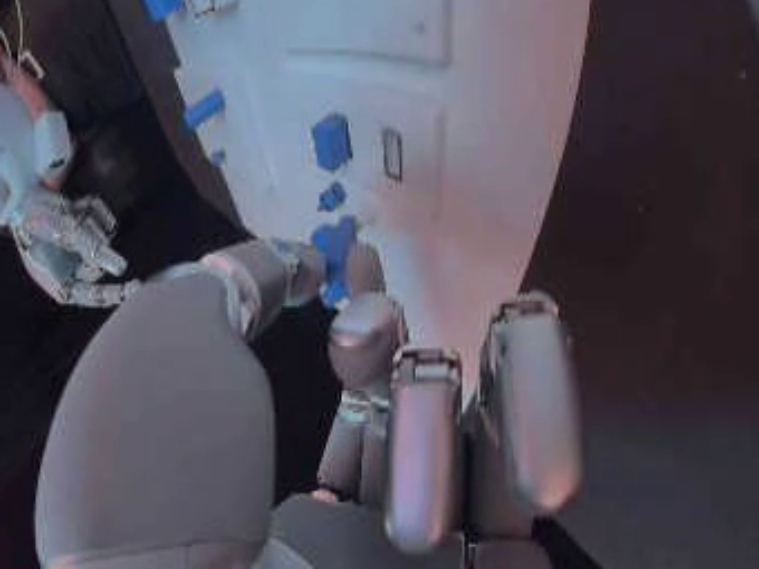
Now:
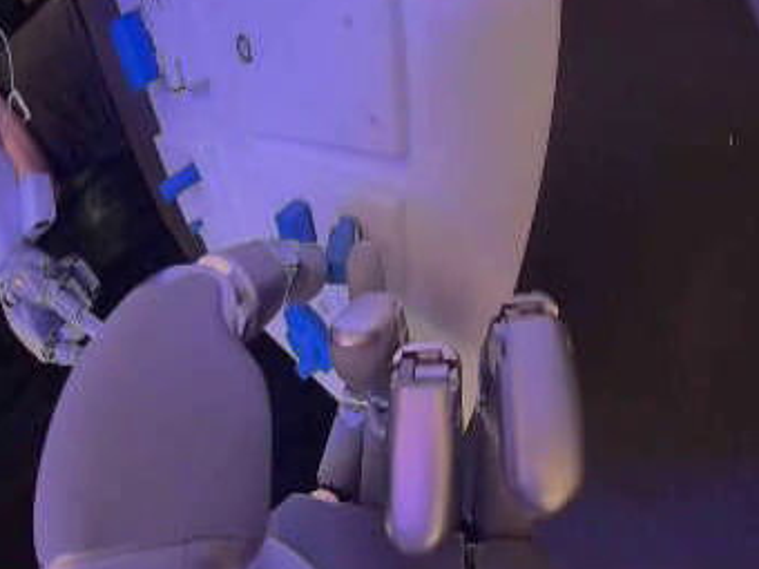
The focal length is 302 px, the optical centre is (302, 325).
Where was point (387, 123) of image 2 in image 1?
[431, 31]
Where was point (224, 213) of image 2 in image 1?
[249, 138]
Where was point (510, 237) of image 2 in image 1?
[548, 146]
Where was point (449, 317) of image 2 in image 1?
[485, 229]
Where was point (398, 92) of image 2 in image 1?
[443, 2]
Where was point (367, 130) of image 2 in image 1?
[411, 38]
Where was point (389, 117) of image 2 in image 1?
[434, 25]
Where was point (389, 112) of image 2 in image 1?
[434, 20]
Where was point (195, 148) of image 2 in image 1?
[220, 74]
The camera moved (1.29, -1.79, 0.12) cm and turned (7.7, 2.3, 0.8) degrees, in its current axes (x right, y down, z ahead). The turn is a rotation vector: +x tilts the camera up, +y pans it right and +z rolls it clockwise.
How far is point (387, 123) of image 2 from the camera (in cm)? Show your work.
In image 1: (431, 31)
Lens distortion: too large to triangulate
Depth by eye ≈ 10.1 cm
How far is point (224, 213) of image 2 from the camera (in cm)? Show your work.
In image 1: (249, 138)
Lens distortion: too large to triangulate
Depth by eye ≈ 27.8 cm
